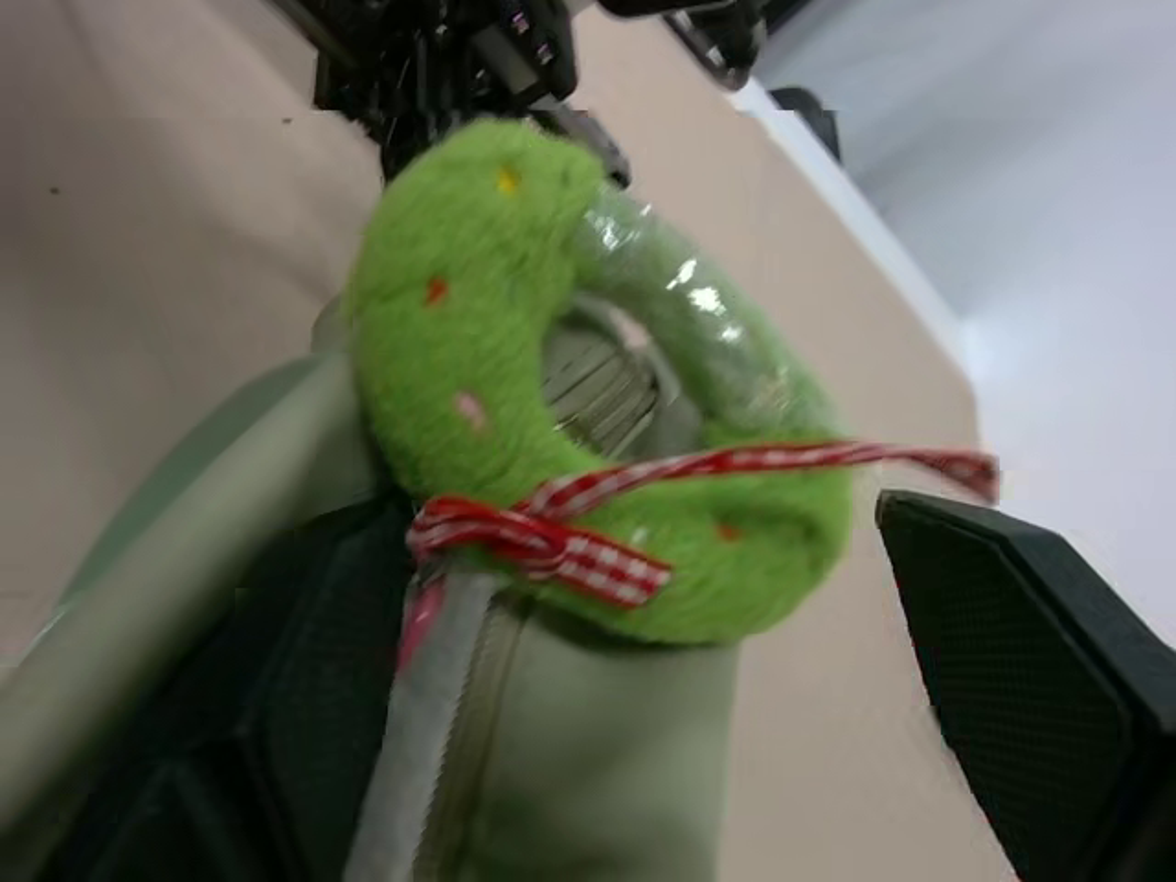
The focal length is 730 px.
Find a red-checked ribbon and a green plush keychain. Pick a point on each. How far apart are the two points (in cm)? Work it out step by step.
Red-checked ribbon: at (528, 533), depth: about 9.3 cm
Green plush keychain: at (504, 221), depth: about 9.7 cm
Offset across the image: about 4.1 cm
Depth offset = 9.7 - 9.3 = 0.4 cm
Distance = sqrt(offset across the image^2 + depth offset^2) = sqrt(4.1^2 + 0.4^2) = 4.1 cm
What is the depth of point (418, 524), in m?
0.09
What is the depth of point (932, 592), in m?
0.09
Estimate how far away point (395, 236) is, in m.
0.09
